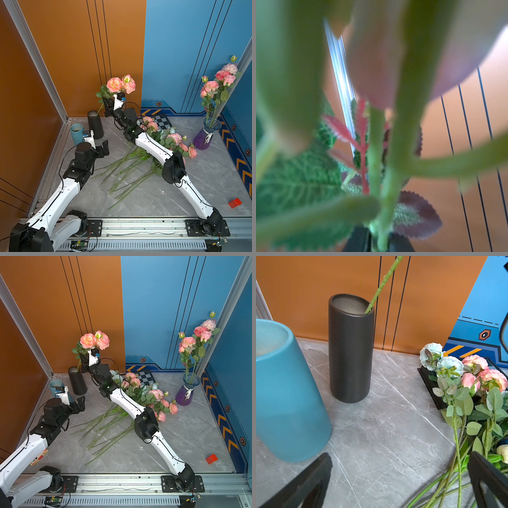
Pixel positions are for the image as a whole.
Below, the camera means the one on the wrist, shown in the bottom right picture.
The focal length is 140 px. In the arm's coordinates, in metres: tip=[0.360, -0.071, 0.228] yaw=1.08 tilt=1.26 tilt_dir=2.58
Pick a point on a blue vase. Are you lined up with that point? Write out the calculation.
Blue vase: at (262, 386)
Going straight down, the gripper lands at: (372, 502)
Gap right in the image ≈ -0.129 m
Gap up in the image ≈ 0.058 m
Image right, in the arm's axes = (cos(yaw), sin(yaw)) = (cos(1.08), sin(1.08)) = (0.471, 0.882)
Image up, in the arm's axes = (-sin(yaw), cos(yaw)) = (-0.882, 0.471)
Move = gap right × image right + gap up × image up = -0.129 × (0.471, 0.882) + 0.058 × (-0.882, 0.471) = (-0.112, -0.086) m
Target = tip + move = (0.360, -0.071) + (-0.112, -0.086) = (0.248, -0.157) m
Distance to move = √((-0.112)² + (-0.086)²) = 0.141 m
Lined up (within 0.02 m)? 0.141 ≥ 0.02, so no
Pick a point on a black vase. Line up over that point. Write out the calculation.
Black vase: at (350, 350)
Going straight down, the gripper lands at: (372, 502)
Gap right in the image ≈ -0.079 m
Gap up in the image ≈ 0.181 m
Image right, in the arm's axes = (cos(yaw), sin(yaw)) = (cos(1.08), sin(1.08)) = (0.471, 0.882)
Image up, in the arm's axes = (-sin(yaw), cos(yaw)) = (-0.882, 0.471)
Move = gap right × image right + gap up × image up = -0.079 × (0.471, 0.882) + 0.181 × (-0.882, 0.471) = (-0.197, 0.016) m
Target = tip + move = (0.360, -0.071) + (-0.197, 0.016) = (0.163, -0.055) m
Distance to move = √((-0.197)² + 0.016²) = 0.198 m
Lined up to begin with (within 0.02 m)? 0.198 ≥ 0.02, so no
